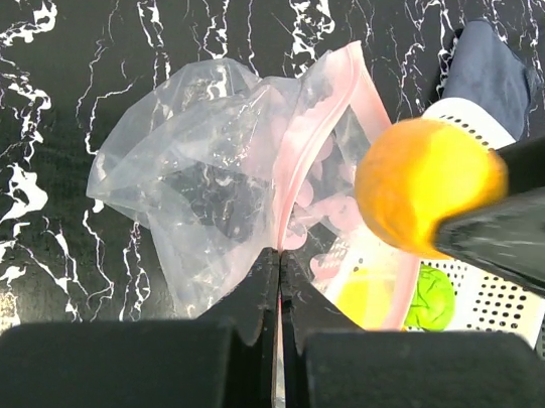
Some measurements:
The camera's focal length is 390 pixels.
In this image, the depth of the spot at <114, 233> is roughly 33.2 centimeters.
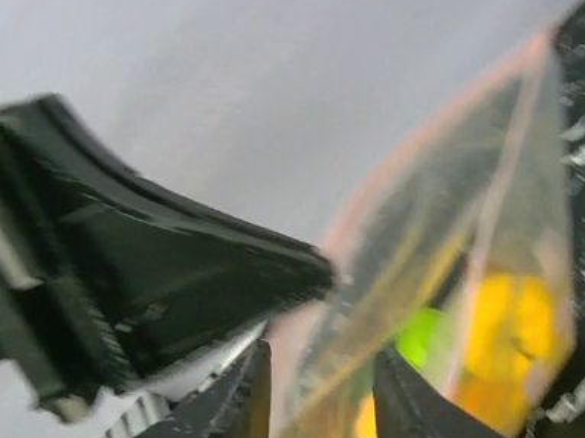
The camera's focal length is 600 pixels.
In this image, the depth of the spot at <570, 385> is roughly 41.6 centimeters.
